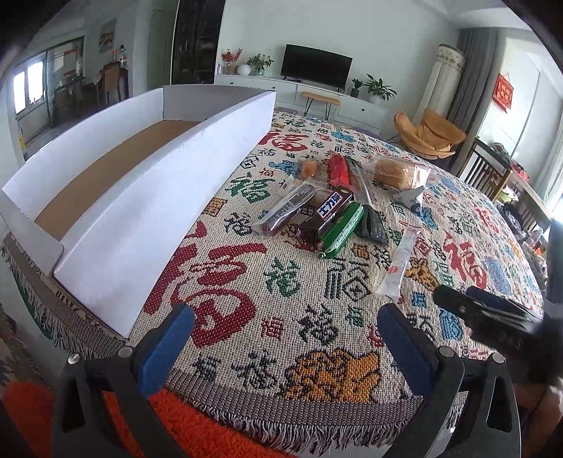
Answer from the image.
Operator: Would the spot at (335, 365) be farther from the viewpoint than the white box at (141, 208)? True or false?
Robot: true
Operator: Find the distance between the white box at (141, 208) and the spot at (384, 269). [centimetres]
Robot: 25.3
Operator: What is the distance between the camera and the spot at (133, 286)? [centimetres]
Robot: 14.0
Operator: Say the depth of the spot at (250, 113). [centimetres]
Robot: 29.0
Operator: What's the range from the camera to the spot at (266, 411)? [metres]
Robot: 0.122
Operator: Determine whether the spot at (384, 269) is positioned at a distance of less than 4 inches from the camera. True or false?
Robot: false
